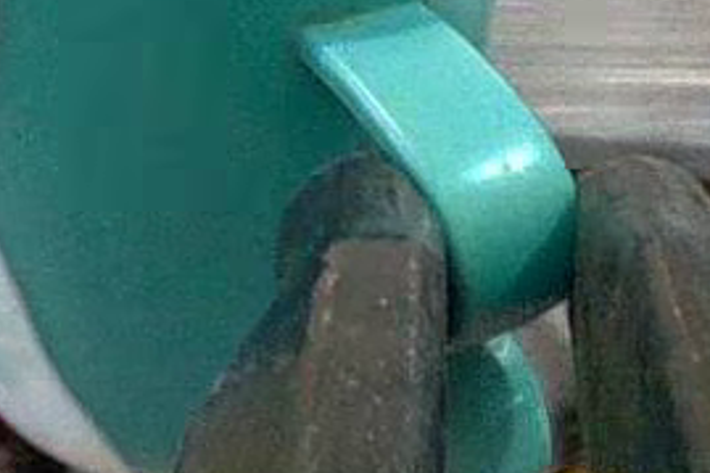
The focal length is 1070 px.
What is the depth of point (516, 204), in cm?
9.2
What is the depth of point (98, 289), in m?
0.119
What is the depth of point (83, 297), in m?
0.120
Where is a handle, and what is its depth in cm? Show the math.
Location: (415, 83)
Edges: (380, 12), (542, 306)
Span in pixels = √((542 - 380)² + (306 - 12)²) = 336 px
True span ≈ 3.2 cm
Distance from the camera = focal length × true span / span in pixels = 1070 × 3.2 / 336 = 10.2 cm
